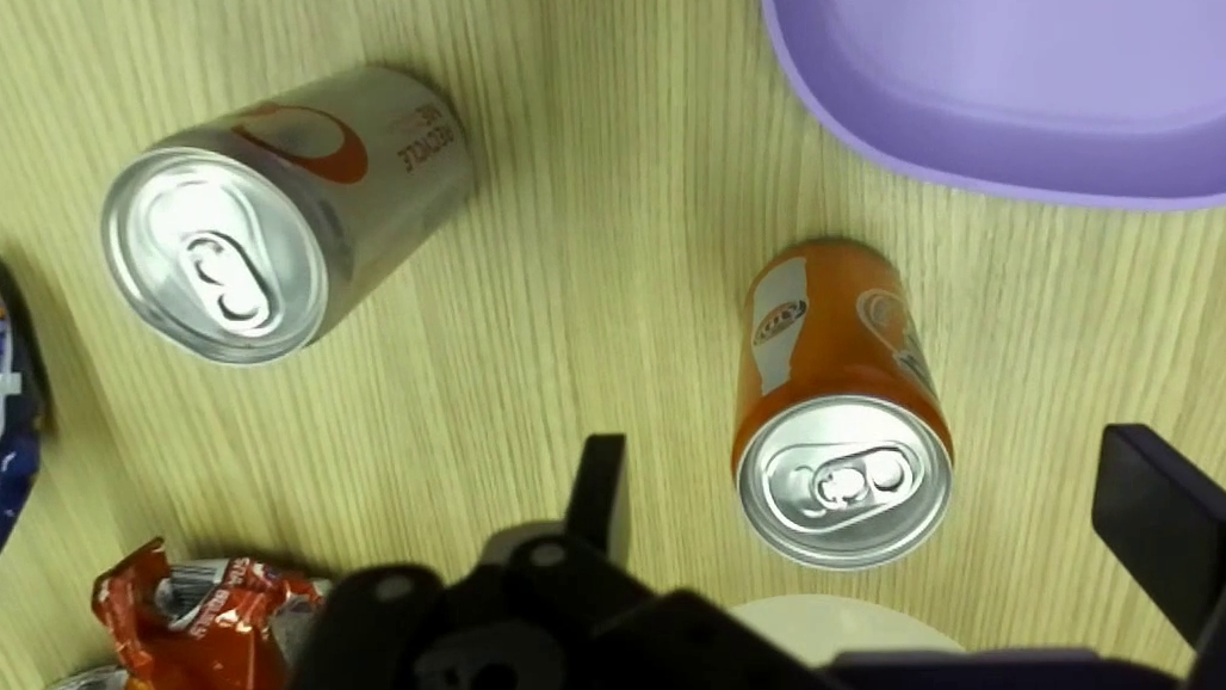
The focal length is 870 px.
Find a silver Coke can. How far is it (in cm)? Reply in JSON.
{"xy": [286, 215], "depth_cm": 19.5}
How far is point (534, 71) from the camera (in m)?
0.278
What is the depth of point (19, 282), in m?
0.331
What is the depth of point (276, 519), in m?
0.377
